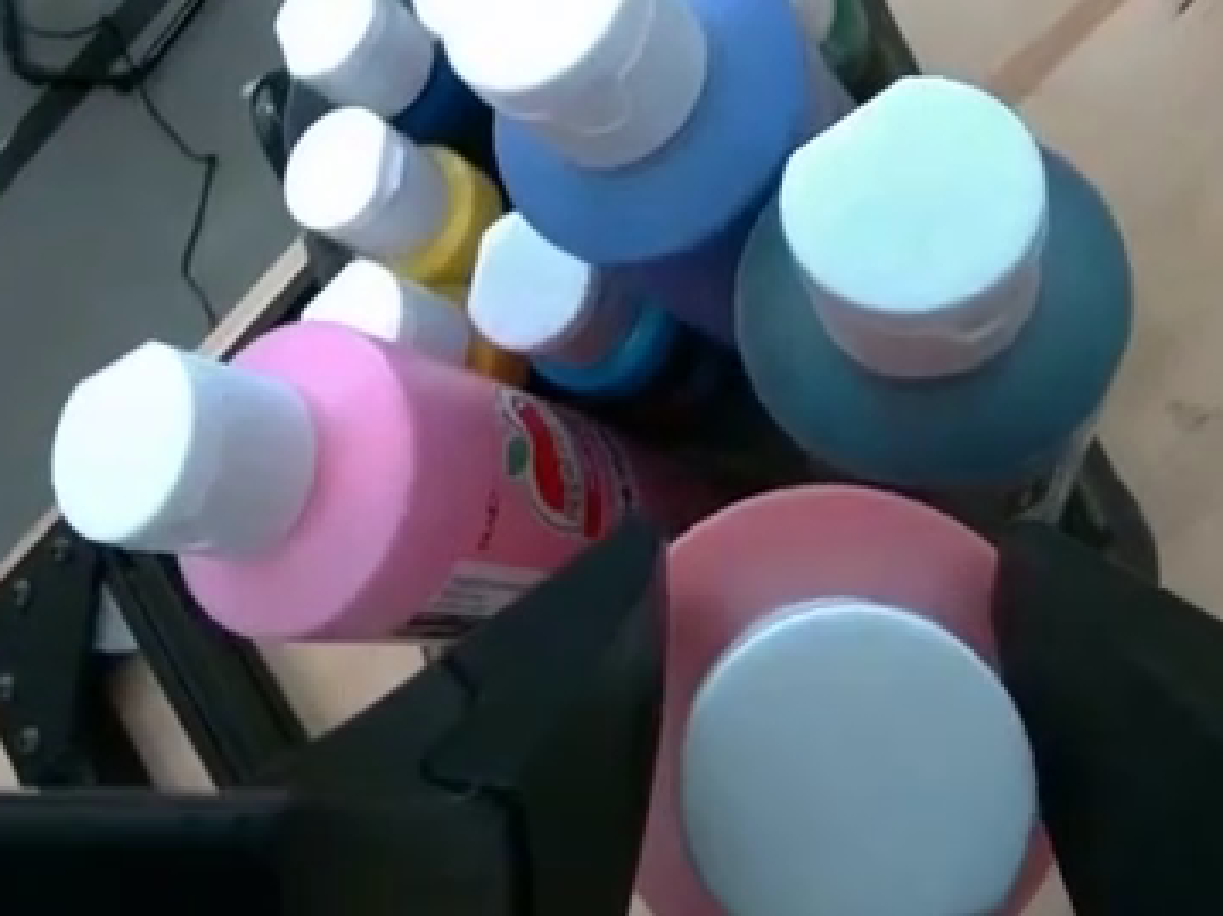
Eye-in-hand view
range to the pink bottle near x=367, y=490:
16.3 centimeters
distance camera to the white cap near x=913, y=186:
11.8 centimeters
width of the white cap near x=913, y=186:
2.8 centimeters
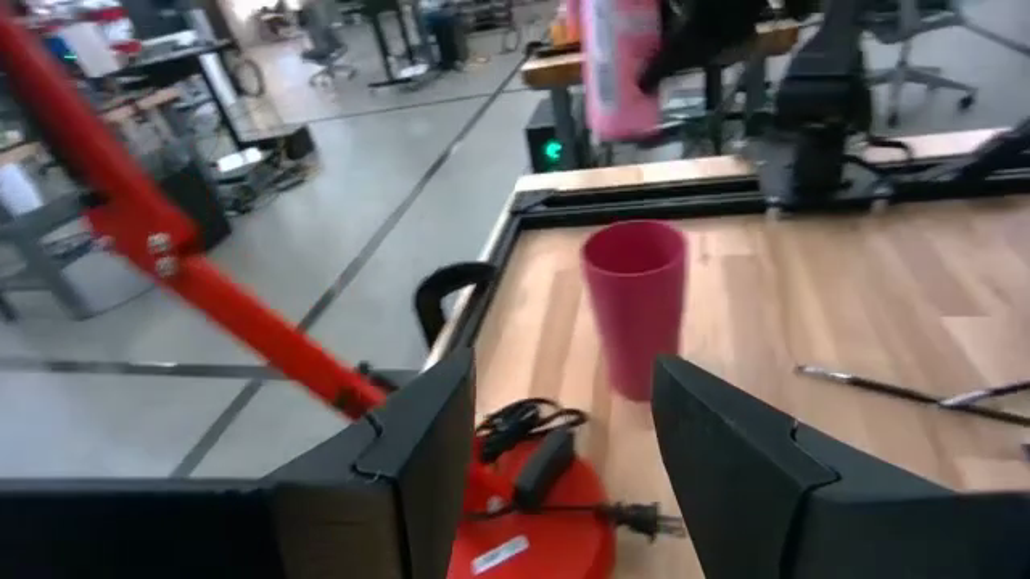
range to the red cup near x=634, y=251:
41.0 centimeters
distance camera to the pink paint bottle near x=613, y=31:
34.6 centimeters
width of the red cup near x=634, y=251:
6.1 centimeters
